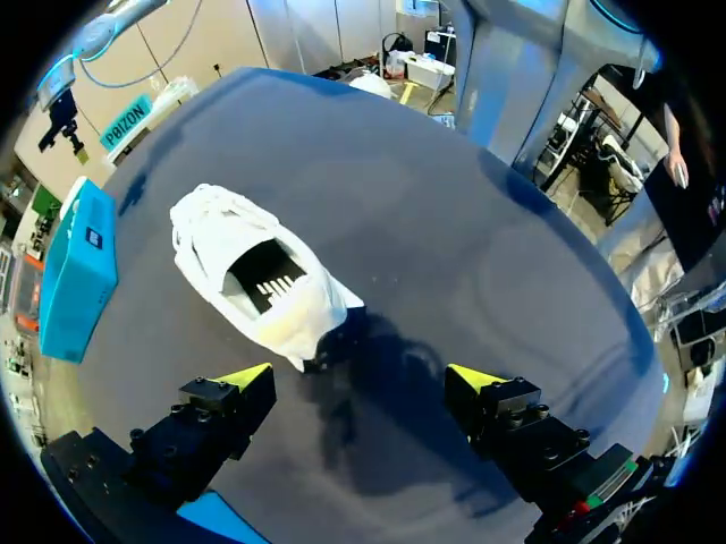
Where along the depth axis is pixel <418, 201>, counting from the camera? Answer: 0.286 meters
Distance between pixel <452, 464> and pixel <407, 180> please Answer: 0.346 meters
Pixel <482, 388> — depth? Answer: 0.076 meters
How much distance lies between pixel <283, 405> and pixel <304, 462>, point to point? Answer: 0.070 meters
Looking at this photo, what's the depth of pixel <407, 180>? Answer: 0.298 meters
